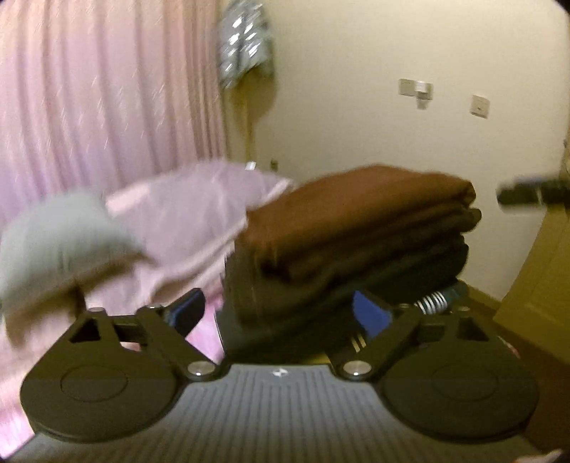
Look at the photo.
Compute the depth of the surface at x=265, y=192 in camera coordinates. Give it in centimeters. Close to 81.6 cm.
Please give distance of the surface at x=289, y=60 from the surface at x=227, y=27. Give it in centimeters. roughly 50.3 cm
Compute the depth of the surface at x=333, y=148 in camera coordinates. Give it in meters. The camera is 1.490 m from the surface at x=333, y=148.
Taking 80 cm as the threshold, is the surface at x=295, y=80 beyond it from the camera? Yes.
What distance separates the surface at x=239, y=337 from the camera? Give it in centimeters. Estimated at 22.8 cm.
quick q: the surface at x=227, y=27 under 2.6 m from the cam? Yes.
